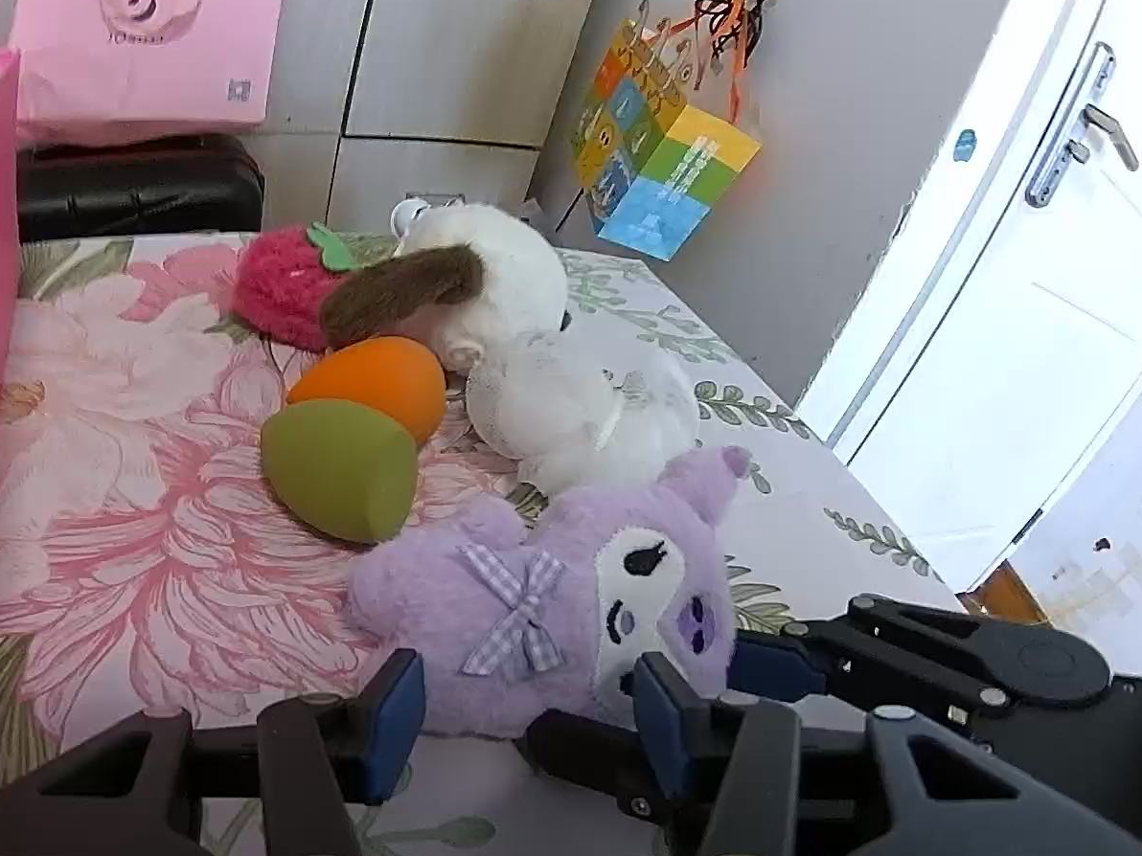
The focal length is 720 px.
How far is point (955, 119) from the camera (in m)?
0.487
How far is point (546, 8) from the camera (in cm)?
86.9
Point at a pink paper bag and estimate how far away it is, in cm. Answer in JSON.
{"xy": [142, 29], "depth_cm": 55.3}
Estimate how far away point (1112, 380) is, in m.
0.934
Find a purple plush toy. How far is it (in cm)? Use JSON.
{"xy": [519, 625], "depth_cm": 16.7}
